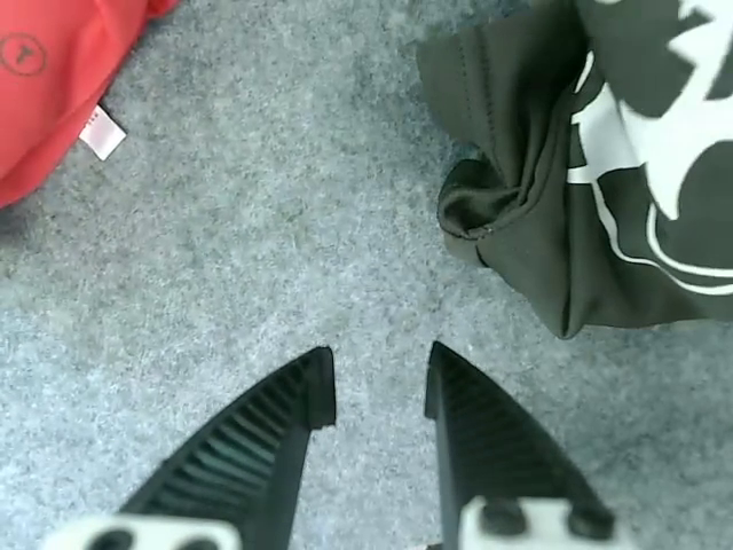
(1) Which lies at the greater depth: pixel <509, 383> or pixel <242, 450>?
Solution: pixel <509, 383>
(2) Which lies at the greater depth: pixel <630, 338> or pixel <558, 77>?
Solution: pixel <630, 338>
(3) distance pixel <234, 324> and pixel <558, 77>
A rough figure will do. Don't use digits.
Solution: fifteen centimetres
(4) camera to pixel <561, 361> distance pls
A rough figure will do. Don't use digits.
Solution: twenty centimetres
